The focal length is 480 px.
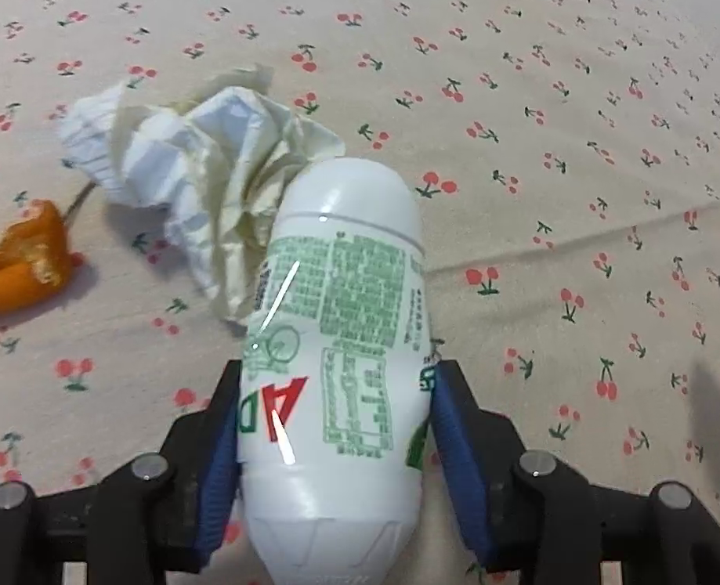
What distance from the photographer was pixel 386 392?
0.106 meters

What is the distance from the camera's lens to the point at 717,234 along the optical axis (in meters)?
0.229

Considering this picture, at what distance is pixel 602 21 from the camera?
11.74 inches

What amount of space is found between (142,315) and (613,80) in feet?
0.999

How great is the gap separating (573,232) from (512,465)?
0.500 ft

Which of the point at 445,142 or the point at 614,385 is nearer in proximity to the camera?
the point at 614,385

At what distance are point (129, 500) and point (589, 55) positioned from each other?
0.340m

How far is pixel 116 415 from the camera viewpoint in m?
0.139

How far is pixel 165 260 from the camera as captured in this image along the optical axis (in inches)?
6.40

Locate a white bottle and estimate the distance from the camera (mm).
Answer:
(338,326), 108 mm

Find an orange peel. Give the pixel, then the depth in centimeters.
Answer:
(1, 279), 13.3 centimeters

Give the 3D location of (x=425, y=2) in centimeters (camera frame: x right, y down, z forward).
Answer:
(4.1, -17.6, 25.5)

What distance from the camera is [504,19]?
0.265m

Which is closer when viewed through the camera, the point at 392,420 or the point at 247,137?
the point at 392,420

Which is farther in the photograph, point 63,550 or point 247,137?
point 247,137

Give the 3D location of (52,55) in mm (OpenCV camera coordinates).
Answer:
(-160, -121, 192)

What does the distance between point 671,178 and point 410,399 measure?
0.233 metres

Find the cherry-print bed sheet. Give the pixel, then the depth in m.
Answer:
[557, 138], 0.229 m

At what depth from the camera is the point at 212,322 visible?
157mm

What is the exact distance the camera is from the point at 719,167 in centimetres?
25.7

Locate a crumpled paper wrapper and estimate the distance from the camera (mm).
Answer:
[204,161], 136 mm
